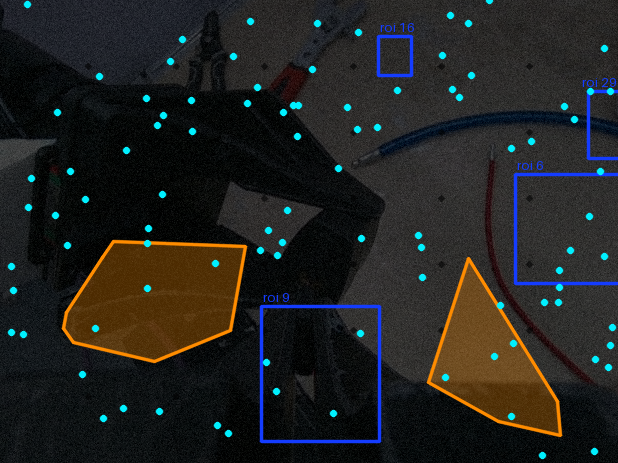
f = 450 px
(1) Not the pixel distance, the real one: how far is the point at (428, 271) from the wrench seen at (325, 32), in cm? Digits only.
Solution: 31
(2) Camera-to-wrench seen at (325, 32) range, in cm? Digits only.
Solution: 54
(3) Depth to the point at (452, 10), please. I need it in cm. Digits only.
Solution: 51
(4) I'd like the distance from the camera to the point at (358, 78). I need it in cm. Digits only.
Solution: 52
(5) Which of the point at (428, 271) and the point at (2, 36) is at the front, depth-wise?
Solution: point at (2, 36)
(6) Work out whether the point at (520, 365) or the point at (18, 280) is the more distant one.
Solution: point at (520, 365)
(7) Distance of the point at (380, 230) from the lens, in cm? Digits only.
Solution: 45
